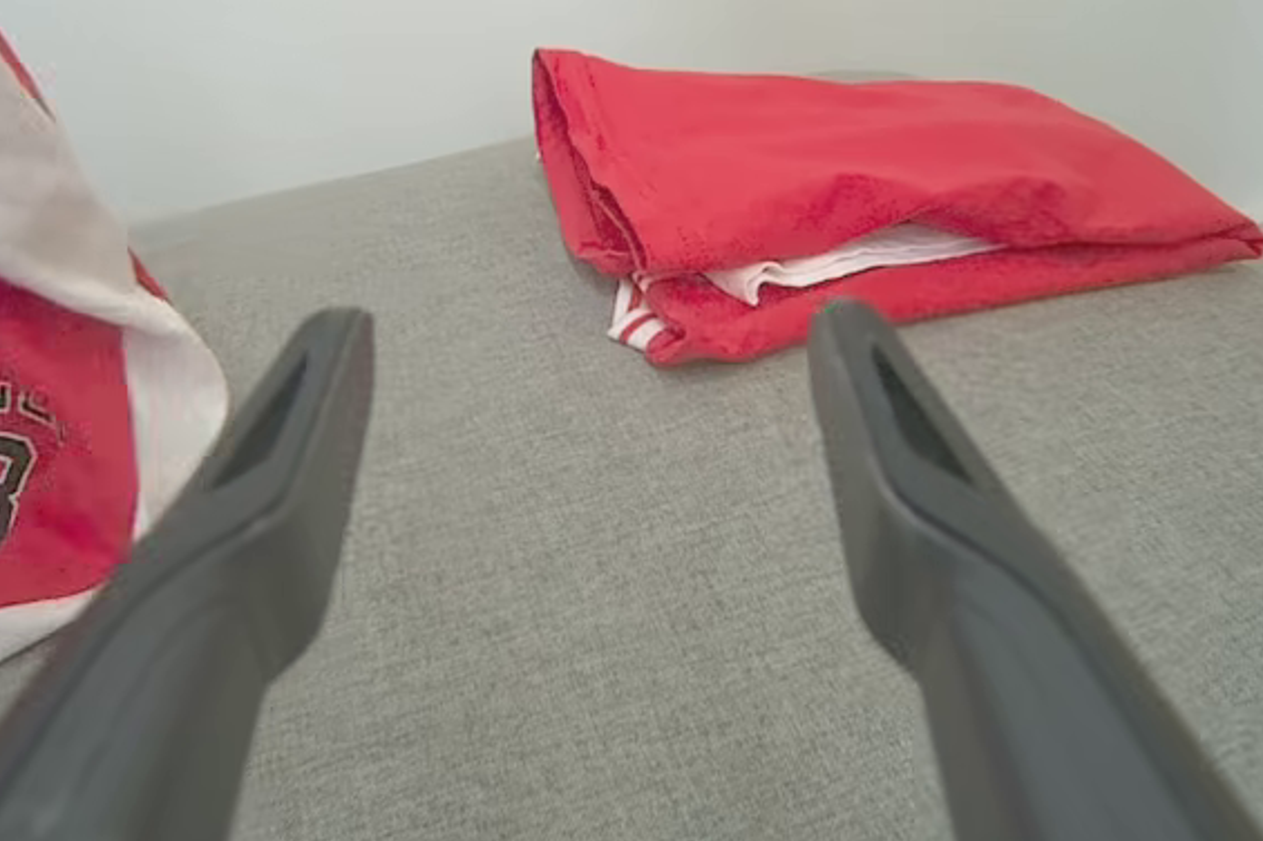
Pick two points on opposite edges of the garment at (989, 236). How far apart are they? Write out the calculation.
True size ≈ 22.7 cm
Edge pixels: (554, 202), (1253, 257)
Size in pixels = sqrt((1253 - 554)^2 + (257 - 202)^2) = 701 px
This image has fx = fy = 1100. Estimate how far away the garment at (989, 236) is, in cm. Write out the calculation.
Distance = focal length * true size / size in pixels = 1100 * 22.7 / 701 = 35.6 cm
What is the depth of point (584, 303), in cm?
34.8
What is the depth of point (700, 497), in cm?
26.9
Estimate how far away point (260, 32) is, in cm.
58.3
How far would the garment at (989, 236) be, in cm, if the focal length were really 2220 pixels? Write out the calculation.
Distance = focal length * true size / size in pixels = 2220 * 22.7 / 701 = 71.9 cm
